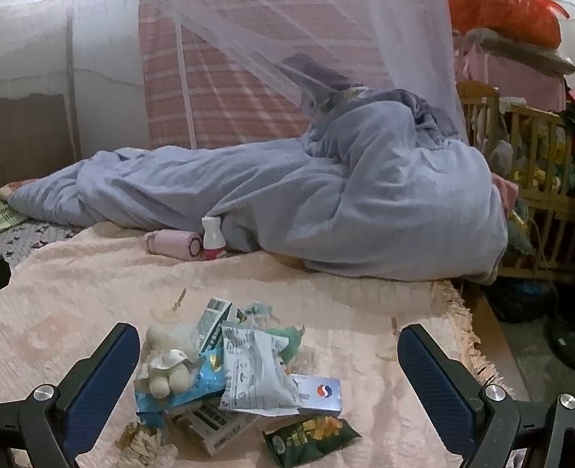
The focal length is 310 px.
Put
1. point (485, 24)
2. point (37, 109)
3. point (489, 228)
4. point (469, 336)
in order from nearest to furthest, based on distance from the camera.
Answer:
point (469, 336) → point (489, 228) → point (485, 24) → point (37, 109)

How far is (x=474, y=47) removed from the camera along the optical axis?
3.041ft

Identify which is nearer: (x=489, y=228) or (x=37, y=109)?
(x=489, y=228)

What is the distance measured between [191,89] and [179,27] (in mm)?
395

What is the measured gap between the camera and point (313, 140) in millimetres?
749

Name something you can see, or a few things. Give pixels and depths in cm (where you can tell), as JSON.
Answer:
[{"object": "wooden crib", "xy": [560, 185]}, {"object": "peach blanket", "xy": [73, 299], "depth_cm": 50.8}, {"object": "rumpled blue duvet", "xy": [311, 210], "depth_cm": 52.6}, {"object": "green chip bag", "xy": [309, 432], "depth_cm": 25.9}, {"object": "small white bottle", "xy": [213, 237], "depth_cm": 63.4}, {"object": "pink bottle", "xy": [172, 245], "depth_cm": 66.0}]

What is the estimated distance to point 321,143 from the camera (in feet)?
2.161

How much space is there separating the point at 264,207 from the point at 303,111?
1.031 feet

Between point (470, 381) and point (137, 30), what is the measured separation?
2107 mm

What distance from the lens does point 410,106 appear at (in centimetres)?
59.5

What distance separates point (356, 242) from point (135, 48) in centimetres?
185.2

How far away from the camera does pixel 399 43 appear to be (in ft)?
1.701

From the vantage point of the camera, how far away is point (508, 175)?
2.728ft

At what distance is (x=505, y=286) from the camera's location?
38.60 inches

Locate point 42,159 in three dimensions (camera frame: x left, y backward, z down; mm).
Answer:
(1524, -1432, -484)

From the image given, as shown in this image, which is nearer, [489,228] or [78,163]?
[489,228]

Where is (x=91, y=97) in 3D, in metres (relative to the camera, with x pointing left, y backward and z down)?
(1.328, -1.650, -0.953)

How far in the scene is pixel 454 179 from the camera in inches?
17.60
